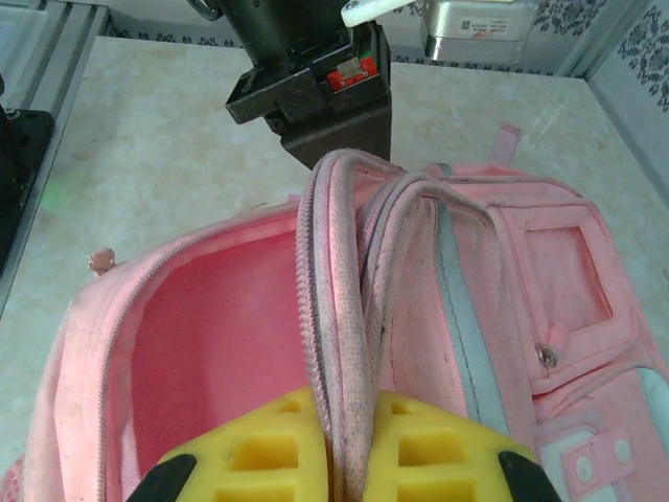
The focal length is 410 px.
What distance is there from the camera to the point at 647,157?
0.568 m

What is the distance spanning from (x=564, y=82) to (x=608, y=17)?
108 mm

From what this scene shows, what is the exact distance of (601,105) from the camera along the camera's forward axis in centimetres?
63.2

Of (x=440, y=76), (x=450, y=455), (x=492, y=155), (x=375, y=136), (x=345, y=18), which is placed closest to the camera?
(x=450, y=455)

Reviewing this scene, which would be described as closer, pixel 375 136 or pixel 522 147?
pixel 375 136

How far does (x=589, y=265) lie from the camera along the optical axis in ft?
0.997

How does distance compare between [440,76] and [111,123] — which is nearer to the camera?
[111,123]

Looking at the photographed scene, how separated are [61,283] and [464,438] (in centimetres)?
36.6

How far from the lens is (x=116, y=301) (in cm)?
17.3

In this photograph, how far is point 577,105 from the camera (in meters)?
0.602

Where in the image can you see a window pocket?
[564,277]

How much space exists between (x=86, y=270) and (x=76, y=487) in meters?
0.229

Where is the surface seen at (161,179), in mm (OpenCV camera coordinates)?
(-173, -76, 409)

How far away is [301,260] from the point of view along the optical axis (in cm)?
8.0

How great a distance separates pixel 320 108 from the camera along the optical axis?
176 millimetres

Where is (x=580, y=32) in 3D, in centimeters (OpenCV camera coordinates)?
(38.9, -35.2, 64.3)

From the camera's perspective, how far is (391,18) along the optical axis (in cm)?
59.6

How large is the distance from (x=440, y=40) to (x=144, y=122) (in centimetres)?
37.6
